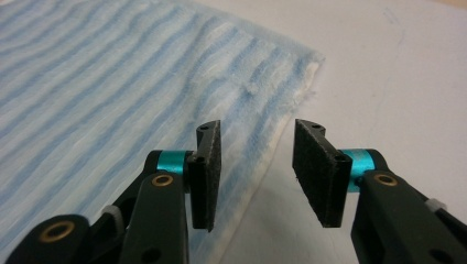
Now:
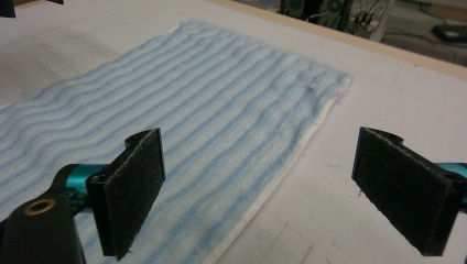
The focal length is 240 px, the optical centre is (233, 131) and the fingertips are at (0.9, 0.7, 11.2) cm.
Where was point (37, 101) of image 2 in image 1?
out of view
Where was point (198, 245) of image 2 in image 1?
out of view
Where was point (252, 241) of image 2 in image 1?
out of view
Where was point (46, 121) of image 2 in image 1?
out of view
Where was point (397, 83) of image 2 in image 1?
[393, 28]
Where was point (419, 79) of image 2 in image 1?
[422, 19]
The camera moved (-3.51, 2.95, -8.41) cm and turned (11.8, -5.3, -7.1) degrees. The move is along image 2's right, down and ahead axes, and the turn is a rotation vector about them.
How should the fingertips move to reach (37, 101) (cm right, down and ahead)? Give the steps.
Same point in image 1: out of view, so can't triangulate
Estimated depth ≈ 24.8 cm
Right of the camera = (x - centre x) × depth / focal length = (37 - 233) × 24.8 / 240 = -20.3 cm
Down from the camera = (y - centre y) × depth / focal length = (101 - 131) × 24.8 / 240 = -3.1 cm
Offset = (right, down, depth) - fingertips = (-20.3, -3.1, 24.8) - (0.9, 0.7, 11.2) = (-21.2, -3.8, 13.6) cm
Would the fingertips close on that exact spot? no
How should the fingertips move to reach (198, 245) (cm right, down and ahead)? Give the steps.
Same point in image 1: out of view, so can't triangulate
Estimated depth ≈ 14.9 cm
Right of the camera = (x - centre x) × depth / focal length = (198 - 233) × 14.9 / 240 = -2.2 cm
Down from the camera = (y - centre y) × depth / focal length = (245 - 131) × 14.9 / 240 = 7.1 cm
Offset = (right, down, depth) - fingertips = (-2.2, 7.1, 14.9) - (0.9, 0.7, 11.2) = (-3.1, 6.4, 3.7) cm
Would the fingertips close on that exact spot? no
